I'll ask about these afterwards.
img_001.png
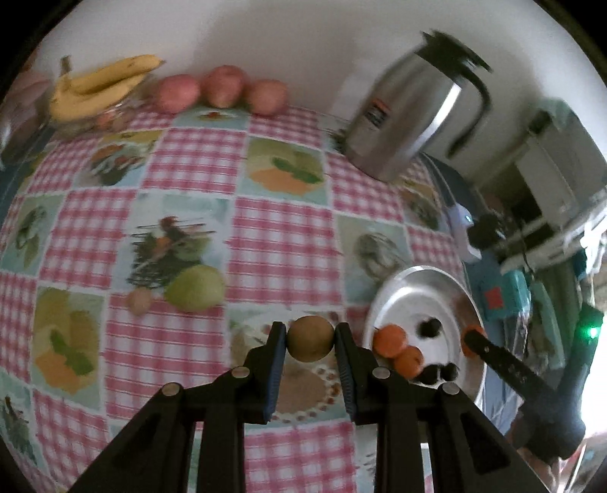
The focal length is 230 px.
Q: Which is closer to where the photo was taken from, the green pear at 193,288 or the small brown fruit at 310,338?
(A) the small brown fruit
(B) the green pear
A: (A) the small brown fruit
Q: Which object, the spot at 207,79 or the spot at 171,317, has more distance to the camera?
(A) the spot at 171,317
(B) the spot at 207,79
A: (B) the spot at 207,79
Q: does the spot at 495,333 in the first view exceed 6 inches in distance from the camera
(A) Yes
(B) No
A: (A) Yes
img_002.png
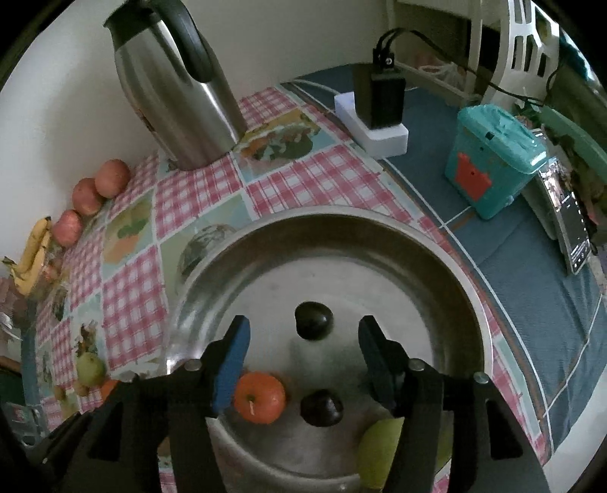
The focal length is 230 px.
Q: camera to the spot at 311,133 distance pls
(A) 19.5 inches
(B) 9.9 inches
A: (B) 9.9 inches
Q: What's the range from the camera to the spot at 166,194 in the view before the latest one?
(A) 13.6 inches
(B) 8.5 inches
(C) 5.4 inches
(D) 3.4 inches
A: (B) 8.5 inches
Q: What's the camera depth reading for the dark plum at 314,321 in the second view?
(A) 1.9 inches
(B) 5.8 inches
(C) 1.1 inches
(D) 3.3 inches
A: (B) 5.8 inches
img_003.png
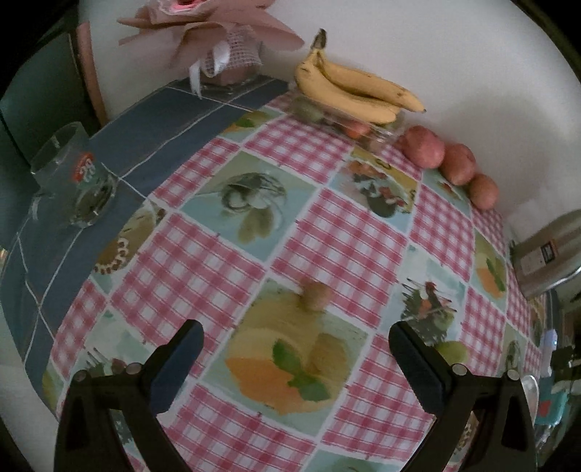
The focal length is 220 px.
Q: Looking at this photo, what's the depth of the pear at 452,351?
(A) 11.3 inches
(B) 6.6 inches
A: (B) 6.6 inches
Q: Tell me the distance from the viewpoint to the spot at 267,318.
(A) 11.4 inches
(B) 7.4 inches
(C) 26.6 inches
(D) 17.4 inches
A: (B) 7.4 inches
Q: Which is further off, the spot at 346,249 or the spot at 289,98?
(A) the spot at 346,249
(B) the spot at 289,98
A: (B) the spot at 289,98
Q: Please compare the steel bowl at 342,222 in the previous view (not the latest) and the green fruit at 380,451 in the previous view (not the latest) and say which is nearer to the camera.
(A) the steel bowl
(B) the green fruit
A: (B) the green fruit
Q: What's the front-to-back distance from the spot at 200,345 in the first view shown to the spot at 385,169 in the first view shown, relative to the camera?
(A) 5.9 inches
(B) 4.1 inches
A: (A) 5.9 inches
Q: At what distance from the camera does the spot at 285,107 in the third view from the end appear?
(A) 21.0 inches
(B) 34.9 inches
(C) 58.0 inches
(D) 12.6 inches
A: (D) 12.6 inches
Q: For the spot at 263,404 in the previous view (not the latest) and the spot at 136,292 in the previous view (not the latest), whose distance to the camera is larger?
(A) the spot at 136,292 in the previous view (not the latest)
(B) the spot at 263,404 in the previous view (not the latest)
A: (A) the spot at 136,292 in the previous view (not the latest)
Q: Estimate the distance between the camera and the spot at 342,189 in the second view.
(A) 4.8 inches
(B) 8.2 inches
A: (B) 8.2 inches
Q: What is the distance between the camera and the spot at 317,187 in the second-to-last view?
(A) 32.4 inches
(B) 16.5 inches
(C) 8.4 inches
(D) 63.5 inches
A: (C) 8.4 inches
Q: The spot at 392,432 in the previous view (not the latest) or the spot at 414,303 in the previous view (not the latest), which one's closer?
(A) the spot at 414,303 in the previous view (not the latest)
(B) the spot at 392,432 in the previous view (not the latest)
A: (B) the spot at 392,432 in the previous view (not the latest)
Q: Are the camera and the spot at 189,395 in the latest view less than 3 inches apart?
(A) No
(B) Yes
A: (A) No
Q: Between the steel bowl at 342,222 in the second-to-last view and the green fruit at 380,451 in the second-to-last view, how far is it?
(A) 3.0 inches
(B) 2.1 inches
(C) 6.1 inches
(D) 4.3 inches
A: (C) 6.1 inches
